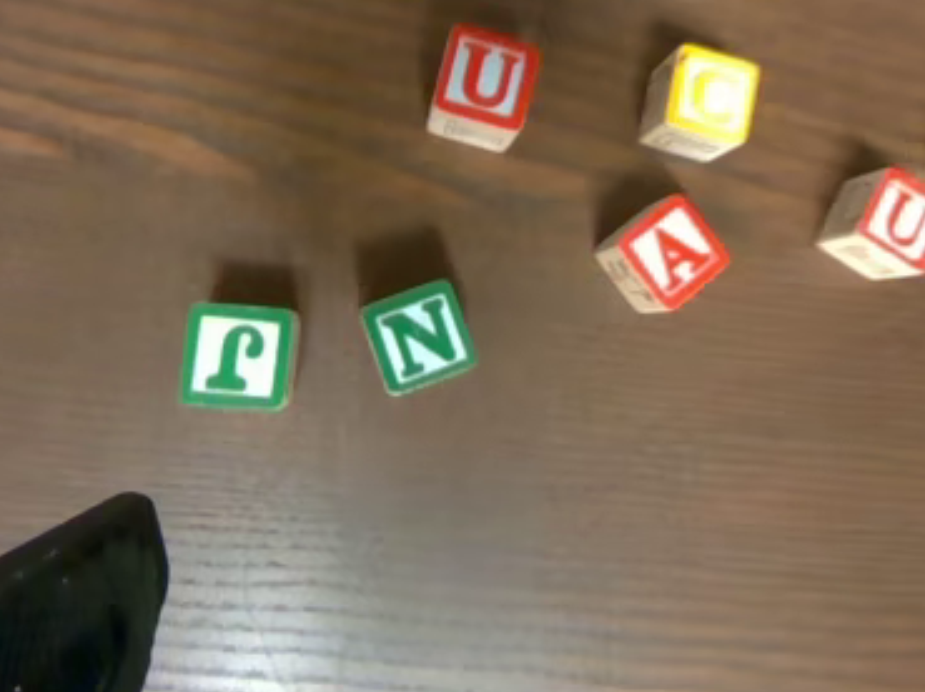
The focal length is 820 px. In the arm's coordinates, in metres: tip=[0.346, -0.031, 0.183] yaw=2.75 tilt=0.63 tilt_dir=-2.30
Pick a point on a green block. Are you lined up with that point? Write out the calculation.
Green block: at (424, 352)
Where the gripper would land if lowered vertically: (415, 424)
Error right in the picture ≈ 0.000 m
Error up in the picture ≈ 0.025 m
Picture right, in the arm's axes = (cos(yaw), sin(yaw)) = (cos(2.75), sin(2.75)) = (-0.924, 0.382)
Picture up, in the arm's axes = (-sin(yaw), cos(yaw)) = (-0.382, -0.924)
Move = error right × picture right + error up × picture up = 0.000 × (-0.924, 0.382) + 0.025 × (-0.382, -0.924) = (-0.010, -0.023) m
Target = tip + move = (0.346, -0.031) + (-0.010, -0.023) = (0.336, -0.054) m
Distance to move = √((-0.010)² + (-0.023)²) = 0.025 m
Lined up (within 0.02 m)? 0.025 ≥ 0.02, so no
